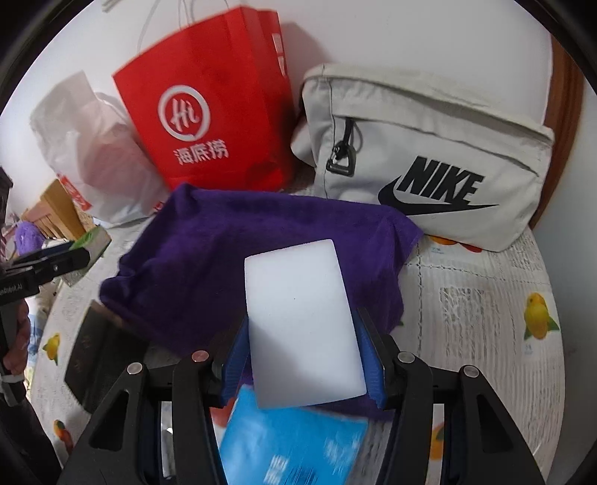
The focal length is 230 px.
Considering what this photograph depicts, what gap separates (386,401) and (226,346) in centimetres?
5.9

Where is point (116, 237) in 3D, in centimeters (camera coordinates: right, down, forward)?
(-37.0, -3.1, 34.5)

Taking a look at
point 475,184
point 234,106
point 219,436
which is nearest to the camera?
point 219,436

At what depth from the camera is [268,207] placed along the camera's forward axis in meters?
0.290

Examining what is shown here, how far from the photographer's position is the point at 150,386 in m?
0.056

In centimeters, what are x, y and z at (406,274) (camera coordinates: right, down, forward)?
(11.1, 2.3, 22.9)

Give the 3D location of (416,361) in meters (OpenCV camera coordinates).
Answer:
(0.039, 0.037, 0.066)

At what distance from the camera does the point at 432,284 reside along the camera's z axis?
218mm

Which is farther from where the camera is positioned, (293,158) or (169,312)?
(293,158)

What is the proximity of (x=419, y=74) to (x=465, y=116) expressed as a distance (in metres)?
0.093

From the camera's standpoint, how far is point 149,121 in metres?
0.240

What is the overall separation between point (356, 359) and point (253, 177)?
0.281m

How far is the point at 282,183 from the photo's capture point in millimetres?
317

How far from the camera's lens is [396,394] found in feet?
0.188

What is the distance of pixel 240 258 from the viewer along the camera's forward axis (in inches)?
10.49

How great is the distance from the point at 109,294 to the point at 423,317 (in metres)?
0.377

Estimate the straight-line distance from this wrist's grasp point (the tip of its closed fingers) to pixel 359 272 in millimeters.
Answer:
118

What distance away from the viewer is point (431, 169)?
0.636 feet

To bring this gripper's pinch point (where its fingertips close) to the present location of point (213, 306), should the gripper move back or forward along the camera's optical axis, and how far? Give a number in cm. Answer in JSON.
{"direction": "forward", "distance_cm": 10.3}

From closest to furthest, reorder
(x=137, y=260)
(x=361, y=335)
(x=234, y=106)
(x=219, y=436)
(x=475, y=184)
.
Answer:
(x=361, y=335)
(x=219, y=436)
(x=475, y=184)
(x=234, y=106)
(x=137, y=260)

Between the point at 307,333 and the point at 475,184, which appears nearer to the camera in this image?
the point at 307,333

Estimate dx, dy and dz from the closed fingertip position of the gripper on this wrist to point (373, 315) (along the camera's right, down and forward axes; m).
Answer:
(0.057, 0.015, 0.051)

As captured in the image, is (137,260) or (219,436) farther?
(137,260)

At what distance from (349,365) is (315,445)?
0.068m

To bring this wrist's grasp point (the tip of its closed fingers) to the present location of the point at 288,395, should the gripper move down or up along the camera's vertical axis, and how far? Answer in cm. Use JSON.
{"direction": "down", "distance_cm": 2.5}

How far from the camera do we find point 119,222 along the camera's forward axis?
1.103 feet

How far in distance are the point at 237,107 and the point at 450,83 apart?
27.0 centimetres
